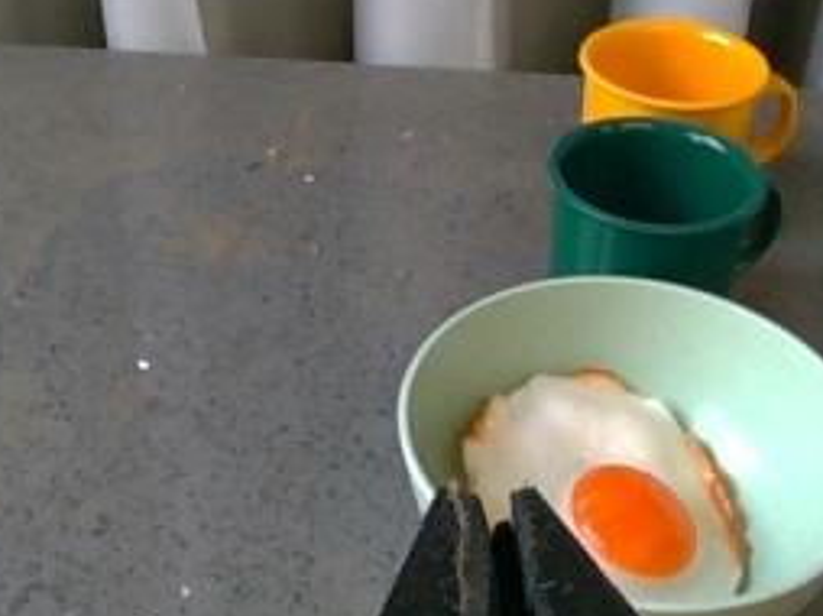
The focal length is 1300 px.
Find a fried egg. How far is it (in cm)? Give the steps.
Position in the image: (636, 484)
Endpoints: (487, 405), (747, 559)
Size in pixels = sqrt((747 - 487)^2 + (559 - 405)^2) = 302 px
Physical size ≈ 8.5 cm
Depth = focal length * physical size / size in pixels = 1300 * 8.5 / 302 = 36.6 cm
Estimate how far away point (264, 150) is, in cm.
58.0
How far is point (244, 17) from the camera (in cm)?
65.9
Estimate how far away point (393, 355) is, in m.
0.459
